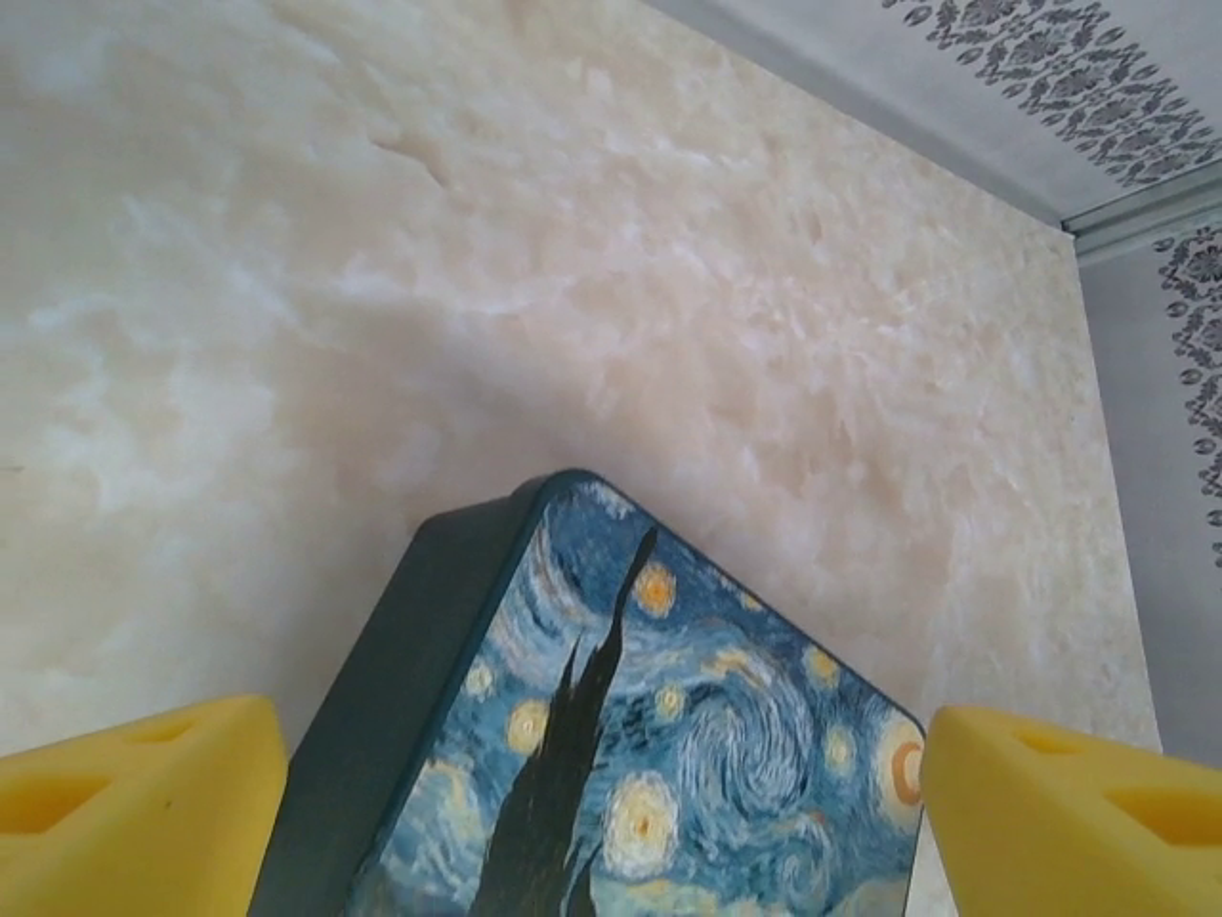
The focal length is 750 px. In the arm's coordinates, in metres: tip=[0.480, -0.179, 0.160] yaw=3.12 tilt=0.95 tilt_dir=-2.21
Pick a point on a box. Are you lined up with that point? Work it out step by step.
Box: at (650, 746)
Spot straight below the gripper: (270, 696)
Error right in the picture ≈ 0.067 m
Error up in the picture ≈ -0.010 m
Picture right, in the arm's axes = (cos(yaw), sin(yaw)) = (cos(3.12), sin(3.12)) = (-1.000, 0.022)
Picture up, in the arm's axes = (-sin(yaw), cos(yaw)) = (-0.022, -1.000)
Move = error right × picture right + error up × picture up = 0.067 × (-1.000, 0.022) + (-0.010) × (-0.022, -1.000) = (-0.067, 0.011) m
Goal = tip + move = (0.480, -0.179) + (-0.067, 0.011) = (0.413, -0.168) m
Length of the move = √((-0.067)² + 0.011²) = 0.068 m
Lined up (within 0.02 m)? 0.068 ≥ 0.02, so no
